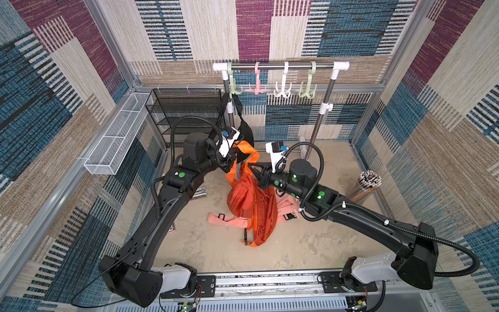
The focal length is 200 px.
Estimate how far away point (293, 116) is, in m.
1.13
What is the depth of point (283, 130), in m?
1.20
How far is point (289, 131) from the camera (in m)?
1.21
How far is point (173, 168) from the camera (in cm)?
52.2
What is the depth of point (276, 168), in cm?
58.6
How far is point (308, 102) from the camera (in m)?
1.06
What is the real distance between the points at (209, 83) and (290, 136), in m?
0.58
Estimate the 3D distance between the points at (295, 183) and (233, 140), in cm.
22.6
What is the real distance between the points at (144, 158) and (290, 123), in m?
0.84
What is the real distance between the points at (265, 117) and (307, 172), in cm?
69.2
